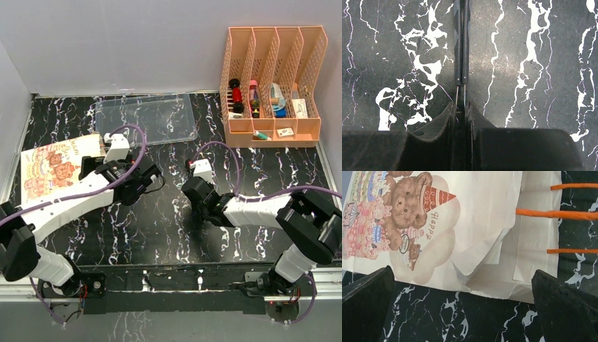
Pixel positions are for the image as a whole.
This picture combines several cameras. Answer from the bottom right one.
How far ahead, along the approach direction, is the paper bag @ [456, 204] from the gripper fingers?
79 mm.
